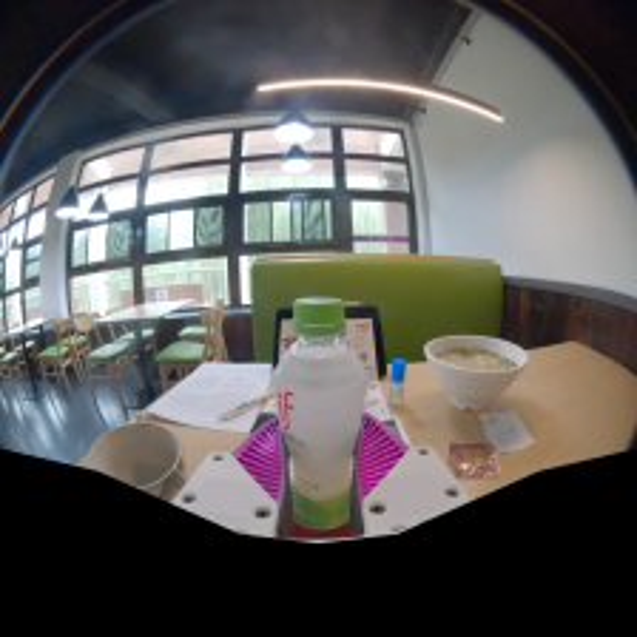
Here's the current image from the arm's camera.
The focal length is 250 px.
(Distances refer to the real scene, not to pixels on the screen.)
The segment joining the point at (223, 120) and the point at (243, 268) has a length of 2.03 m.
The point at (413, 152) has a depth from the camera of 2.48 m.
Depth-wise, of the point at (223, 120) and the point at (126, 433), the nearer is the point at (126, 433).
Seen from the camera, the point at (504, 243) lies at a depth of 1.28 m.
A straight line from the point at (442, 143) to the point at (504, 243) would be 1.36 m long.
